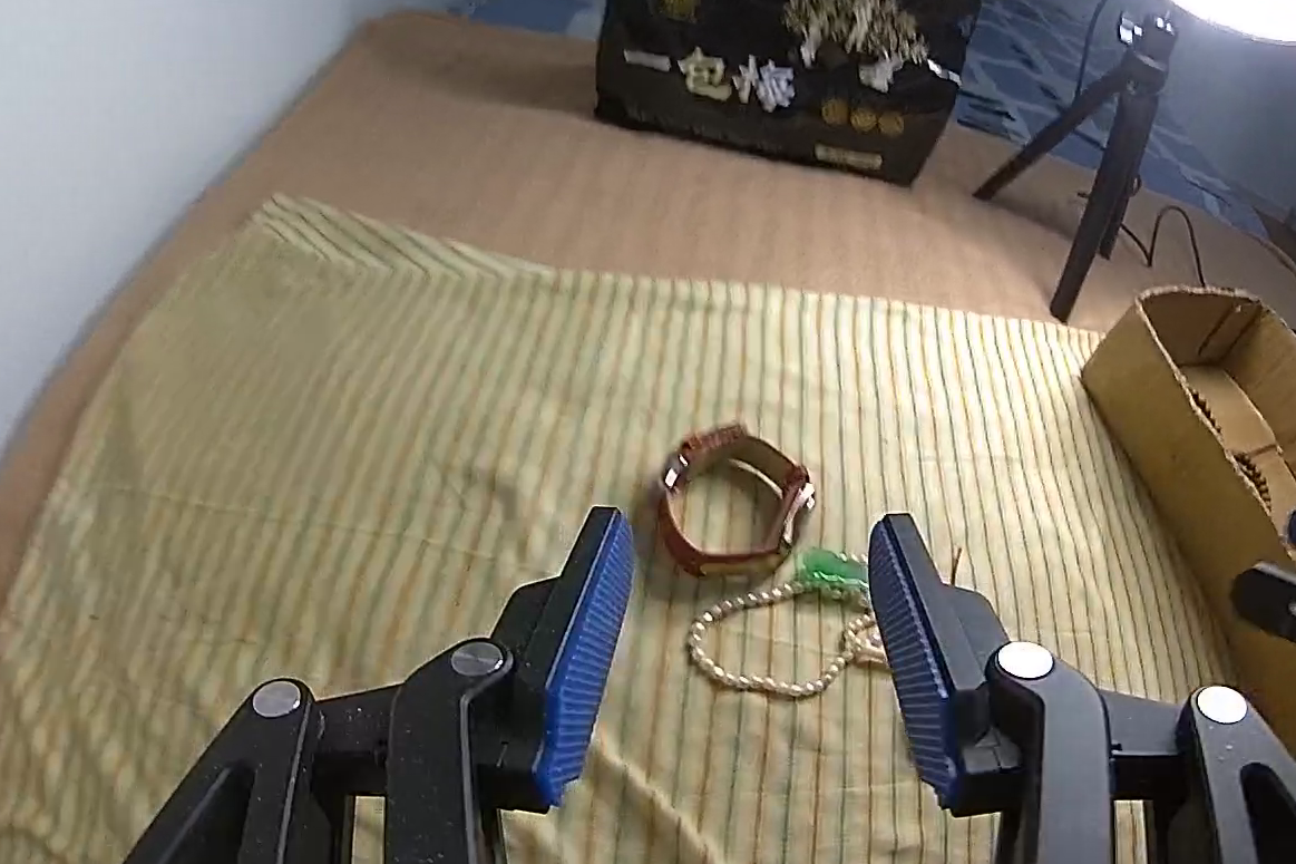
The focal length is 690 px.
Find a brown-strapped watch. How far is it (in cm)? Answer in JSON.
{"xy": [733, 443], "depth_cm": 26.4}
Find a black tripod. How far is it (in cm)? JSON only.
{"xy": [1136, 80], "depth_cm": 36.0}
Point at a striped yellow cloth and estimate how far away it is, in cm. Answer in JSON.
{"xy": [362, 428], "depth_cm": 24.1}
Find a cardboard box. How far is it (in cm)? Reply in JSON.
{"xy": [1241, 382], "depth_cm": 39.3}
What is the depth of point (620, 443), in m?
0.271
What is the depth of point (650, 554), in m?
0.241
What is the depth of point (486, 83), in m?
0.452
